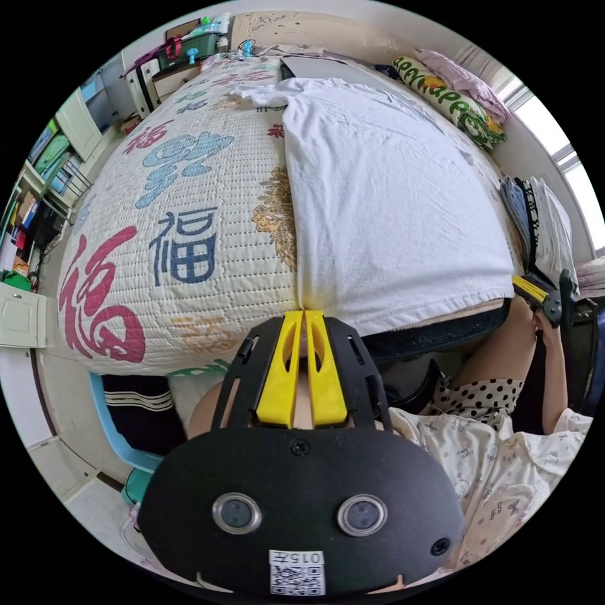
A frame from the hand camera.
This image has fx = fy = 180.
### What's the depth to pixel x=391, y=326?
Approximately 11.3 in

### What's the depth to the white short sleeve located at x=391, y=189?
Approximately 11.5 in

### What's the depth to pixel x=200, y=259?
Approximately 9.6 in

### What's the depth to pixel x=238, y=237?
Approximately 10.0 in

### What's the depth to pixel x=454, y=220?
Approximately 12.3 in

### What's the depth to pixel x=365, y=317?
Approximately 10.7 in

